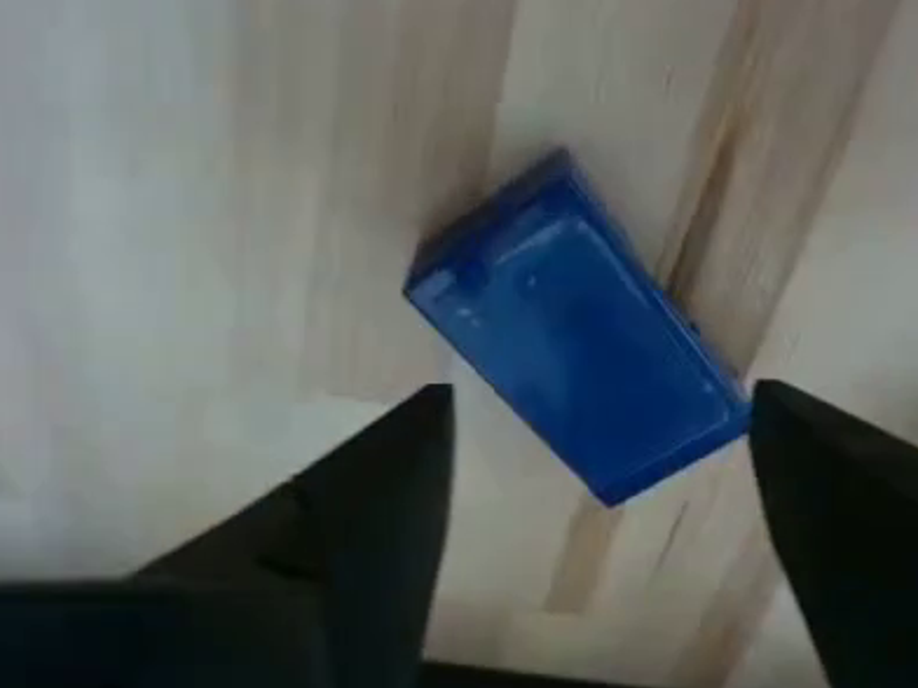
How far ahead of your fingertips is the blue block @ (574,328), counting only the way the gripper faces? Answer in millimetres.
27mm
